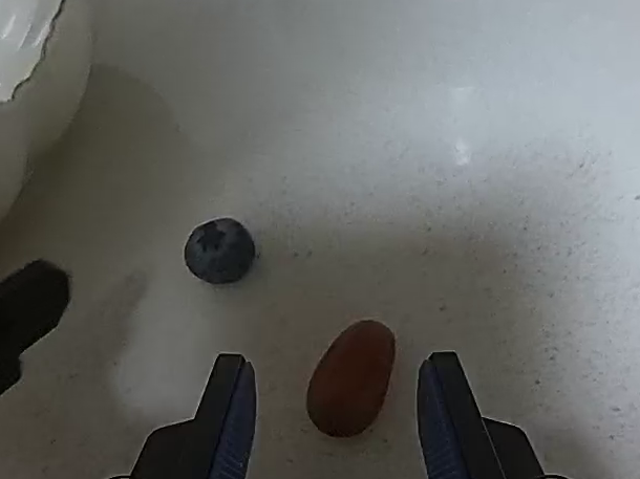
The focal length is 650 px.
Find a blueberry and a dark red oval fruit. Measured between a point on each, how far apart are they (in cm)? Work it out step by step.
Blueberry: pixel (219, 252), depth ≈ 19.6 cm
Dark red oval fruit: pixel (350, 393), depth ≈ 15.7 cm
Offset in the image plane ≈ 5.1 cm
Depth offset = 19.6 − 15.7 = 3.9 cm
Distance = √(offset in the image plane² + depth offset²) = √(5.1² + 3.9²) = 6.4 cm
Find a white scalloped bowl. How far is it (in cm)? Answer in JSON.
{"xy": [34, 66], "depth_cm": 20.1}
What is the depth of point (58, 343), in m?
0.200
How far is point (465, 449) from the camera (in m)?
0.082
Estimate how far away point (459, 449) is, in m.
0.083
